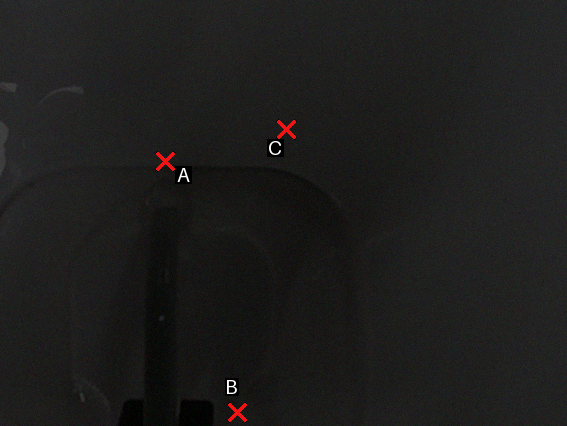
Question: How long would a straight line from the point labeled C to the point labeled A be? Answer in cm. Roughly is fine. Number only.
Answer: 3

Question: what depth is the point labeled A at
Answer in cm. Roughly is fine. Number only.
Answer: 18

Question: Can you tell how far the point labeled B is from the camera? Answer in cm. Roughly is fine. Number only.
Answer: 20

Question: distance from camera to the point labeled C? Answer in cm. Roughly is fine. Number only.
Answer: 18

